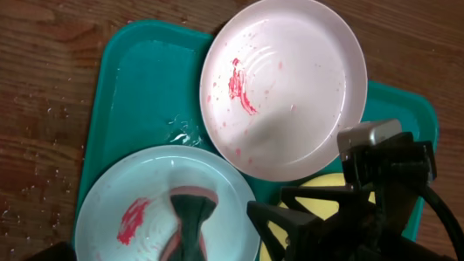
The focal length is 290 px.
Is the sponge near 183,260 positioned right of where the gripper is? nope
Which vertical direction in the image should the gripper move in to avoid contact with the sponge near 183,260? up
Does forward motion of 19 inches put the gripper's fingertips on the far side of the point level with the teal tray near 146,116? yep
With the gripper held still, would the teal tray near 146,116 need to move right to line up with it? yep
